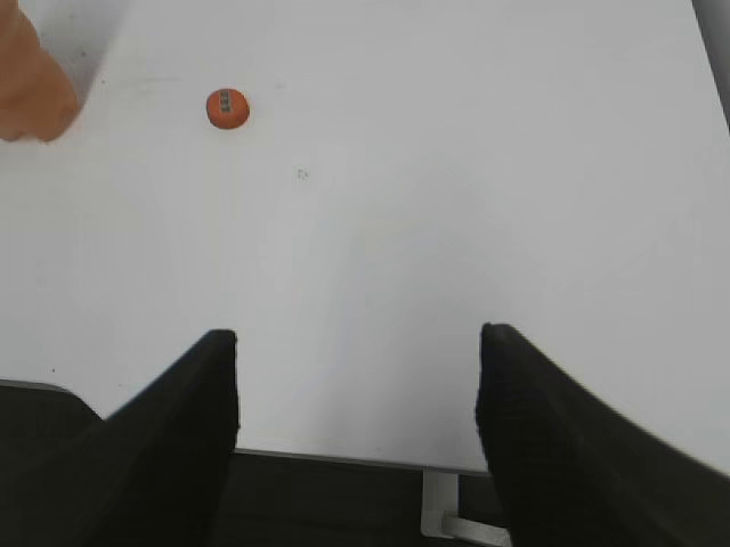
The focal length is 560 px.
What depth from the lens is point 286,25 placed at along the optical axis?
17.66 inches

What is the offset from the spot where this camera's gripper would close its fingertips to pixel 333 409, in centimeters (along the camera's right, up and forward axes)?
(-1.8, -6.1, 18.8)

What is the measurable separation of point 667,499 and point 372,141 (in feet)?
1.155

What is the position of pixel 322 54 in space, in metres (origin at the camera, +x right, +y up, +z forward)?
(-0.035, 0.154, 0.436)

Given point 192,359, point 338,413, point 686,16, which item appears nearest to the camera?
point 192,359

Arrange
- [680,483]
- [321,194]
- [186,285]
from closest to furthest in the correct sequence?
[680,483], [186,285], [321,194]

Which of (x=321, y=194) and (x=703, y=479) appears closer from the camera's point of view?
(x=703, y=479)

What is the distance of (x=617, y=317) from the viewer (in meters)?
0.342

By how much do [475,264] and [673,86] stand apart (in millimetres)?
230

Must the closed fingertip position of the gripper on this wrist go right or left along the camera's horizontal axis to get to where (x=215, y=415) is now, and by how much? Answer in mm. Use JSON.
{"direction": "left", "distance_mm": 26}

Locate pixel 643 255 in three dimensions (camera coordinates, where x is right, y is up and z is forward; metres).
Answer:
(0.178, -0.002, 0.363)

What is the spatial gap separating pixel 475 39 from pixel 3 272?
37.2 centimetres

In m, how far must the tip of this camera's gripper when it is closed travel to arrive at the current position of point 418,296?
0.224

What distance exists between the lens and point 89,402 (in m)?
0.305

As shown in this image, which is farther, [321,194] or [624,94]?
[624,94]

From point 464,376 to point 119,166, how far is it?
0.865 feet

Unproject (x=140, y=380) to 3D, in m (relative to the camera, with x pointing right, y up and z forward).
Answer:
(-0.126, -0.071, 0.312)

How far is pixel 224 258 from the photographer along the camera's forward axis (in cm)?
35.0

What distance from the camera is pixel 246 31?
17.49 inches

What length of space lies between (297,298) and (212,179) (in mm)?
106

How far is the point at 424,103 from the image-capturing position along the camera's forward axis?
41.6 cm

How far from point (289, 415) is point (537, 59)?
12.89 inches

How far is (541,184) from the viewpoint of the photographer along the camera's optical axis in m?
0.386

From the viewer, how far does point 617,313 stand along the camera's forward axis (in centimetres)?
34.4

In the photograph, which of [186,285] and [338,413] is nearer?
[338,413]

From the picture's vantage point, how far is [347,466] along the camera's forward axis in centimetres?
33.0

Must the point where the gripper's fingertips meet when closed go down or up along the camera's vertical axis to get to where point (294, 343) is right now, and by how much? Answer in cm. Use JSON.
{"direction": "down", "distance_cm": 2.8}
